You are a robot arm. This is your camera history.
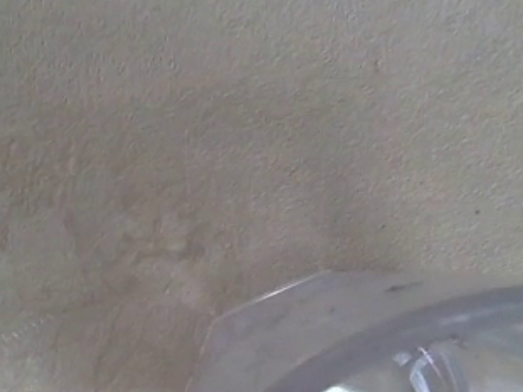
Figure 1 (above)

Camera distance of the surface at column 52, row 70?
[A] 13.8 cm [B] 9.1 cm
[A]
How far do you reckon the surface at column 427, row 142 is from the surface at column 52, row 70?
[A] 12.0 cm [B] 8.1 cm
[B]
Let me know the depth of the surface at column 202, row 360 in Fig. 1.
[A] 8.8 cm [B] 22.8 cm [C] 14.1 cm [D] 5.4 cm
[C]
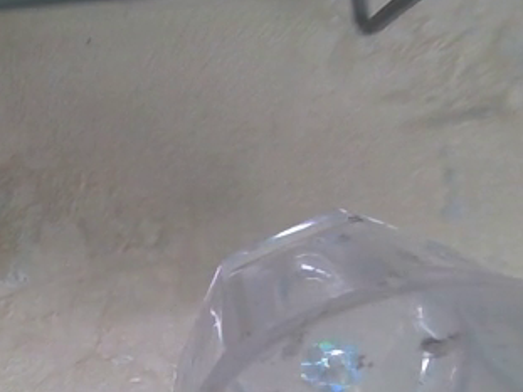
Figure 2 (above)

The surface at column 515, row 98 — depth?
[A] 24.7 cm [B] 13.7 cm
[A]
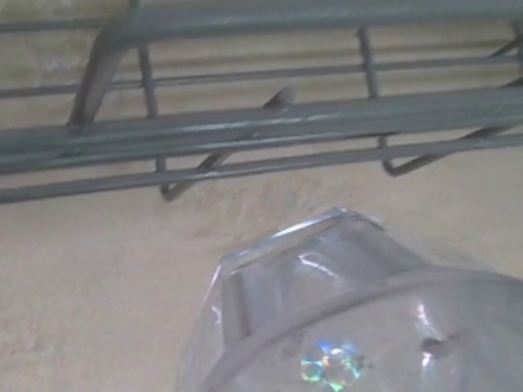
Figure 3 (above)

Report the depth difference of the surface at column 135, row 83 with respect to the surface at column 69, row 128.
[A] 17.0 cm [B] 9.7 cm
[A]
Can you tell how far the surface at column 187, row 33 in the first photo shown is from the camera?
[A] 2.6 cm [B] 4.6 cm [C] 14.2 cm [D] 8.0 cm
[C]
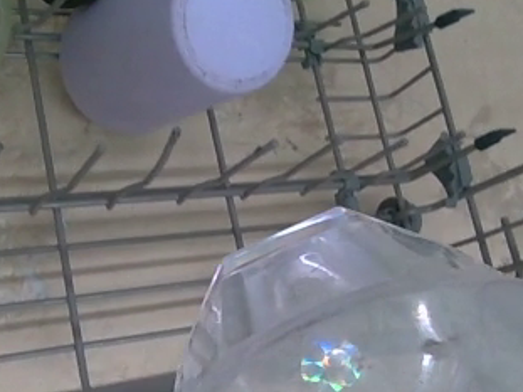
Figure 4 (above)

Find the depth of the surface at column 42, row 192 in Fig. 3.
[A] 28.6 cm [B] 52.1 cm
[A]
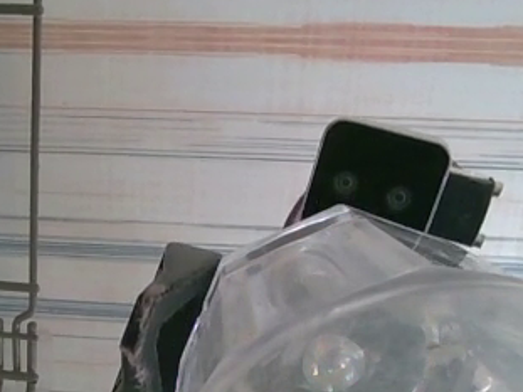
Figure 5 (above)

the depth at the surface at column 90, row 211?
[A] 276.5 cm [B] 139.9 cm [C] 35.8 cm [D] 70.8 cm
[D]
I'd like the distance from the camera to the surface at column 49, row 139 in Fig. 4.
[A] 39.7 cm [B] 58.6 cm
[A]
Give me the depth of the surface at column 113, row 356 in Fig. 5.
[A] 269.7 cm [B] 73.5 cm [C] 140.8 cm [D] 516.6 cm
[B]
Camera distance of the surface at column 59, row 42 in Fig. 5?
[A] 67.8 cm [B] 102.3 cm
[A]
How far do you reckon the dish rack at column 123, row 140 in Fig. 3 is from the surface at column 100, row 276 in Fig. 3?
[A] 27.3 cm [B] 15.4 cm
[B]
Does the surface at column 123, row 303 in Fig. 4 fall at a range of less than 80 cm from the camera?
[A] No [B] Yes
[B]
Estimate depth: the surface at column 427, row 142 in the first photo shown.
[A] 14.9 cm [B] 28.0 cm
[A]
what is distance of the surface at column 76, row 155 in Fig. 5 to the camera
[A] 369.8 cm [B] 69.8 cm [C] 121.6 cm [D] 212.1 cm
[B]
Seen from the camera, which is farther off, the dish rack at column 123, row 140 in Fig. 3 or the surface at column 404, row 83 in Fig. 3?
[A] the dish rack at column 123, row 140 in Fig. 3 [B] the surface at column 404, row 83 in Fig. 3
[B]
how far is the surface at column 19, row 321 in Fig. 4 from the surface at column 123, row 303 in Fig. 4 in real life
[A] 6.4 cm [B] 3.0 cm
[A]
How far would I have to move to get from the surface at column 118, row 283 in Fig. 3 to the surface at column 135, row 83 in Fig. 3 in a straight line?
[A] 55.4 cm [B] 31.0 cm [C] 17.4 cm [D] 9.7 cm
[D]
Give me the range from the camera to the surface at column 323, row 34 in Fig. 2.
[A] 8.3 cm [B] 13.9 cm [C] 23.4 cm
[C]
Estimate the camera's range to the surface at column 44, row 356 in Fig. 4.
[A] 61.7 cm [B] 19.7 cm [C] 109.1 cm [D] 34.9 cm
[D]
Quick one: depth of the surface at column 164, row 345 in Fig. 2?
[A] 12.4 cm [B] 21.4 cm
[B]
